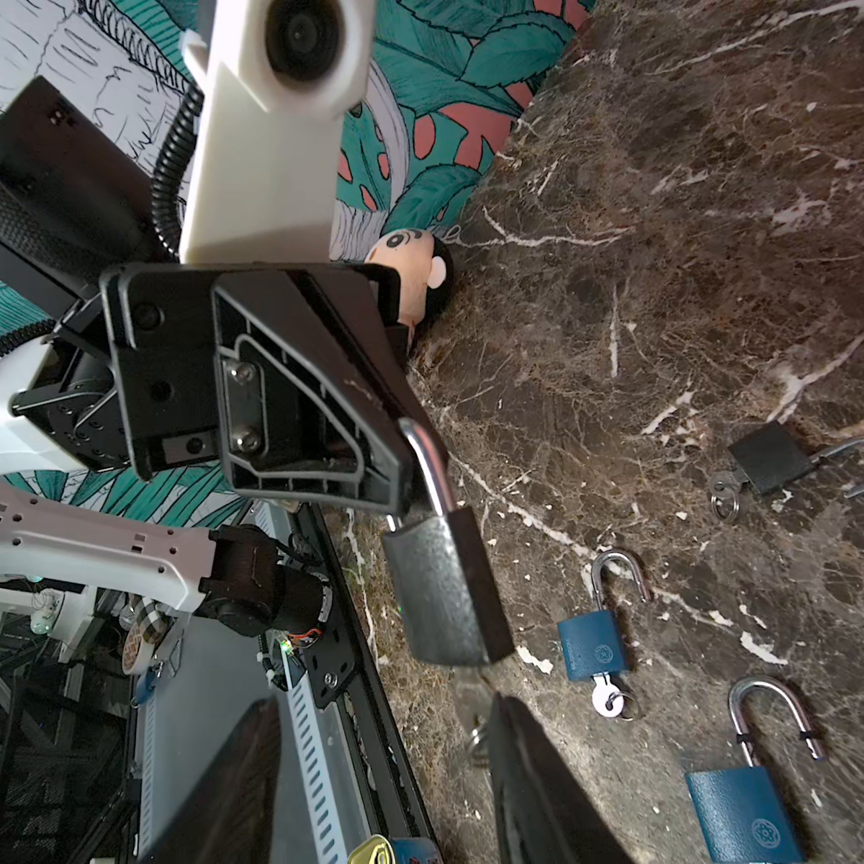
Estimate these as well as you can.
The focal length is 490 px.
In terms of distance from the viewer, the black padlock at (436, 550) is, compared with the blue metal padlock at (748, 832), closer.
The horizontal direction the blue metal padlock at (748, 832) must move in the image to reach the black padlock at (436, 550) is left.
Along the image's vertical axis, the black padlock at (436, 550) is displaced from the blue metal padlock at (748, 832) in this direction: up.
